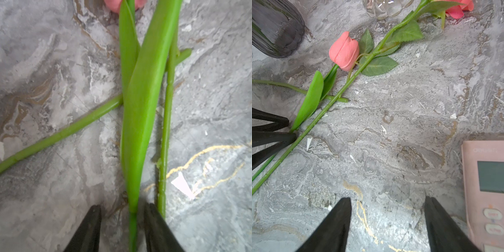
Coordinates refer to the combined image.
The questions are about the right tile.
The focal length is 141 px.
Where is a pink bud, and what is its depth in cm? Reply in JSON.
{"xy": [344, 51], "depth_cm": 19.1}
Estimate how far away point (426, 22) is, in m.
0.19
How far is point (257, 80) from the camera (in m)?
0.31
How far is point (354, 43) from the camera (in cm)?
19.6
